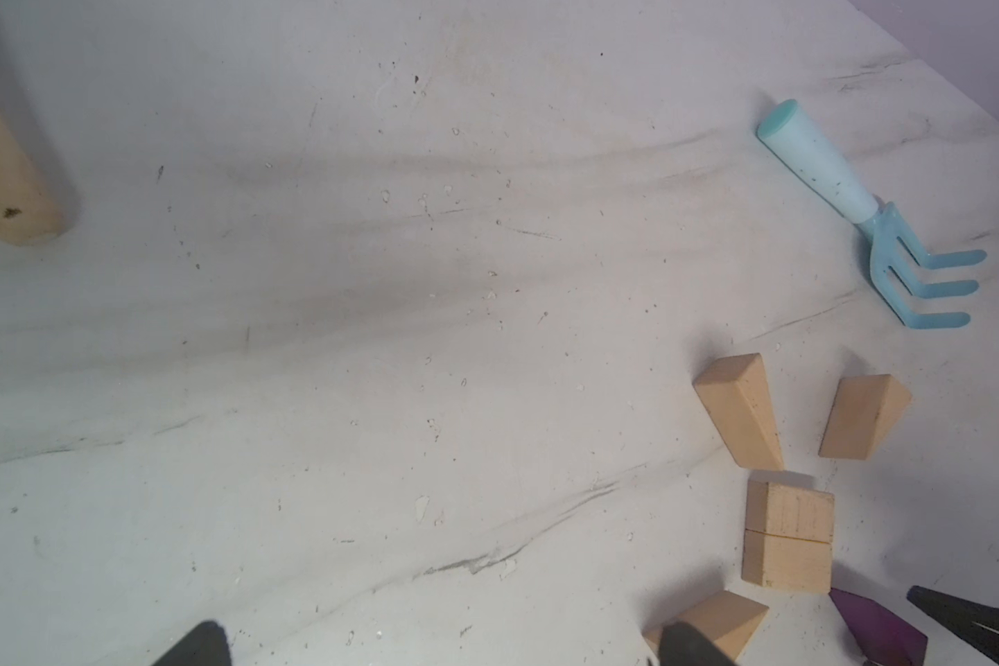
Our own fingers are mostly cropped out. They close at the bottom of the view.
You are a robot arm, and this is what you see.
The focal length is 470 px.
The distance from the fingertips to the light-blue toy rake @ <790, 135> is 368 mm.
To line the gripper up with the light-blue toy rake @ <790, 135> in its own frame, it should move 224 mm to the right and 86 mm up.
